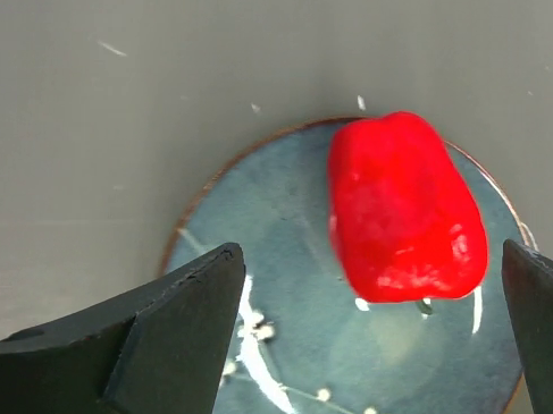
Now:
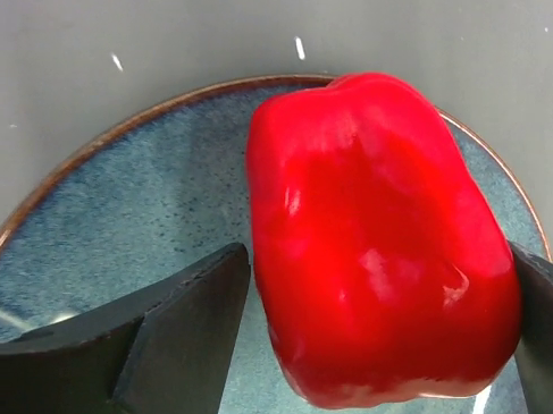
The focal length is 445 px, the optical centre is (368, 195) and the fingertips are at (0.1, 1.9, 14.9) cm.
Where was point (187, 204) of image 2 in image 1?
[291, 190]
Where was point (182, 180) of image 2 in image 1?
[290, 175]
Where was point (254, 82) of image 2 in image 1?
[335, 119]
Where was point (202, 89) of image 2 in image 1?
[306, 121]
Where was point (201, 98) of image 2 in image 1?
[306, 126]
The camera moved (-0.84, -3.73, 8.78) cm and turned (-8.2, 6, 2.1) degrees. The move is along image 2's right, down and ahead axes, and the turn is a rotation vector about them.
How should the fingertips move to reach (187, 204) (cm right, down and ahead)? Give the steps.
In image 1: (291, 190)
Lens distortion: small
Without the rotation = (291, 190) rotated by (8.2, -6, -2.1) degrees = (239, 129)
Shift in y = 129 - 204 = -75 px
Pixels from centre = 129 - 195 = -66 px
Depth = (focal length * move down - pixels from centre * move ahead) / shift = (445 * (-3.73) - (-66) * 8.78) / (-75) = (-1659.85 - (-579.48)) / (-75) = -1080.37 / (-75) = 14.4 cm
Right of the camera = (x - centre x) * depth / focal length = (187 - 368) * 14.4 / 445 = -5.9 cm
Down from the camera = (y - centre y) * depth / focal length = (204 - 195) * 14.4 / 445 = 0.3 cm
Offset = (right, down, depth) - fingertips = (-5.9, 0.3, 14.4) - (0.1, 1.9, 14.9) = (-6.0, -1.6, -0.5) cm
Would closing now pinch that exact spot? no
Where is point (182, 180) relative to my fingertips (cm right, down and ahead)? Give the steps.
In image 1: (290, 175)
Lens distortion: small
Without the rotation = (290, 175) rotated by (8.2, -6, -2.1) degrees = (237, 113)
Shift in y = 113 - 180 = -67 px
Pixels from centre = 113 - 195 = -82 px
Depth = (focal length * move down - pixels from centre * move ahead) / shift = (445 * (-3.73) - (-82) * 8.78) / (-67) = (-1659.85 - (-719.96)) / (-67) = -939.89 / (-67) = 14.0 cm
Right of the camera = (x - centre x) * depth / focal length = (182 - 368) * 14.0 / 445 = -5.9 cm
Down from the camera = (y - centre y) * depth / focal length = (180 - 195) * 14.0 / 445 = -0.5 cm
Offset = (right, down, depth) - fingertips = (-5.9, -0.5, 14.0) - (0.1, 1.9, 14.9) = (-6.0, -2.4, -0.9) cm
Would closing now pinch that exact spot? no
